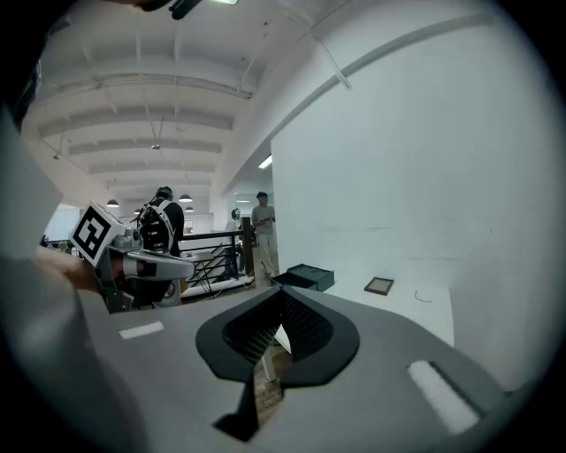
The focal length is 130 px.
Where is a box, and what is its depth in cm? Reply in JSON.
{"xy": [304, 277], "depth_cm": 65.2}
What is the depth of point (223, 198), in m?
4.064
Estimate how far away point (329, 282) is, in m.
0.641
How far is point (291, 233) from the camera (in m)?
1.202
